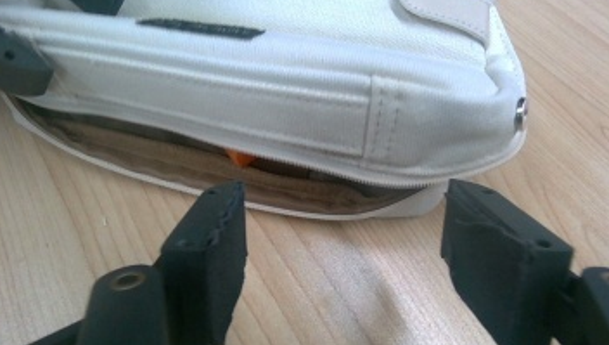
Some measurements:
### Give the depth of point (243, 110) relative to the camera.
124 millimetres

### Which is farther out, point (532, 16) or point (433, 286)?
Point (532, 16)

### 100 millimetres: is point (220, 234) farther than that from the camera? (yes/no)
No

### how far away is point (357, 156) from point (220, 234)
62 millimetres

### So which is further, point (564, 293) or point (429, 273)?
Point (429, 273)

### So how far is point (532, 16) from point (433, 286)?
176 millimetres

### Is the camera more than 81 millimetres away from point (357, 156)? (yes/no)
Yes

